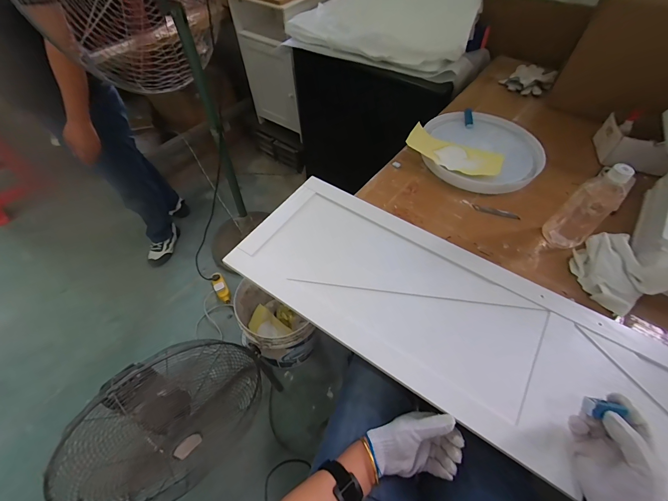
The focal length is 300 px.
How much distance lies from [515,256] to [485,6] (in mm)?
1190

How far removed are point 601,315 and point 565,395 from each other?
170mm

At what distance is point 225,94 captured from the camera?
2071 millimetres

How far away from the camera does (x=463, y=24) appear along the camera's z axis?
3.594 feet

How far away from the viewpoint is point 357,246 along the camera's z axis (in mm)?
686

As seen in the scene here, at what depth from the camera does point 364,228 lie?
26.62 inches

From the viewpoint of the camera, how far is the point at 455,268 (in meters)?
0.606

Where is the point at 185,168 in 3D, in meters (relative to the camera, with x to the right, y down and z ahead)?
(-0.930, -0.514, 1.910)

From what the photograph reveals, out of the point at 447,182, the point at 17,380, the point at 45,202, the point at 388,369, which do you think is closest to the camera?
the point at 388,369

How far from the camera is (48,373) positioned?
1.276m

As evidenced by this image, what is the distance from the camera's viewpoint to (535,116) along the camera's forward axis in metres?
1.007

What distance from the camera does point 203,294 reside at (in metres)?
1.472

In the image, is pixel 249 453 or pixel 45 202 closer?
pixel 249 453

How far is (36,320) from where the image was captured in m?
1.392

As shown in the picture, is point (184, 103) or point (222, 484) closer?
point (222, 484)

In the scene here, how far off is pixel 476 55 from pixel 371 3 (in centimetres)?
48.6

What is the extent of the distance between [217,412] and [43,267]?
4.785 ft

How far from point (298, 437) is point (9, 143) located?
229.9 centimetres

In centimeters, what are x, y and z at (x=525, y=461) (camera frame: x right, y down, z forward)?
(26.1, 28.9, 41.6)

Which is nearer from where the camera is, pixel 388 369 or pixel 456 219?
pixel 388 369

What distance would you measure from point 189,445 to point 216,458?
280 millimetres

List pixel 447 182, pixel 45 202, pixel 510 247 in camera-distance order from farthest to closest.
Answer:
1. pixel 45 202
2. pixel 447 182
3. pixel 510 247

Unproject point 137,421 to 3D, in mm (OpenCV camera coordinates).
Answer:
(-530, 462, 823)
